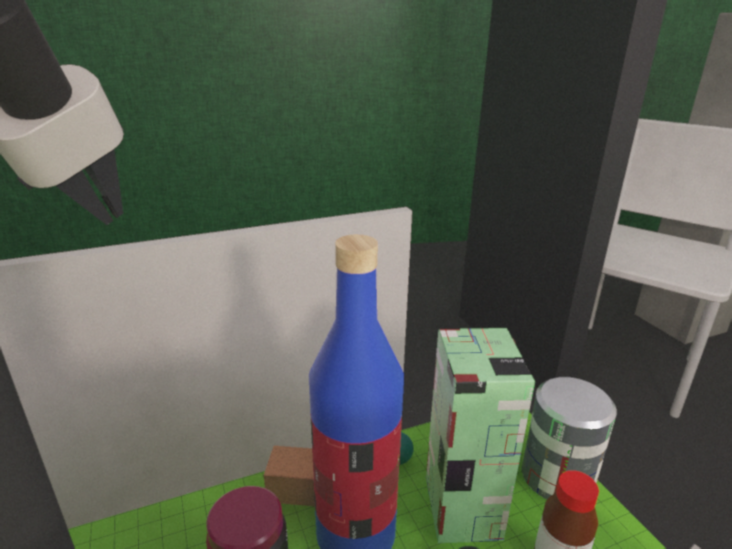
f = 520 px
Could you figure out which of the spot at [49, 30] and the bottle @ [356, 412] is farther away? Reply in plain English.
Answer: The spot at [49, 30], I'd say.
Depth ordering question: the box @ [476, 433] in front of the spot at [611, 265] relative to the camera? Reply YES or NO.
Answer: YES
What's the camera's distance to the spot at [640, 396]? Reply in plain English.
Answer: 178.7 cm from the camera.
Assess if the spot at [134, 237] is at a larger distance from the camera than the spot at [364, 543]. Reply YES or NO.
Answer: YES
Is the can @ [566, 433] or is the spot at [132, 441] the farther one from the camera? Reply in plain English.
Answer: The spot at [132, 441], by depth.
